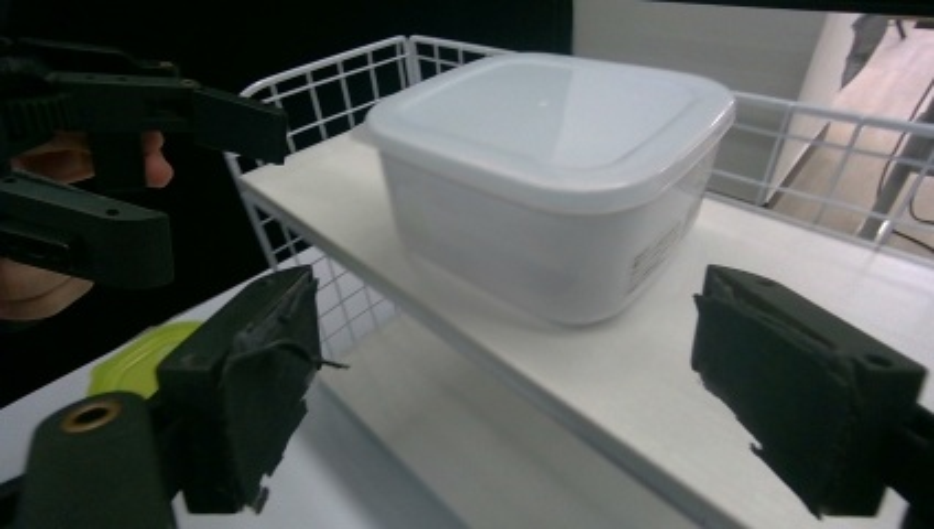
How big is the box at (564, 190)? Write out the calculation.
Physical size ≈ 12.7 cm
Opposite edges: (381, 164), (697, 209)
Size in the image = sqrt((697 - 381)^2 + (209 - 164)^2) = 319 px
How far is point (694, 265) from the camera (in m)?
0.203
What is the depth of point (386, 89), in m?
1.167
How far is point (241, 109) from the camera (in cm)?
19.9
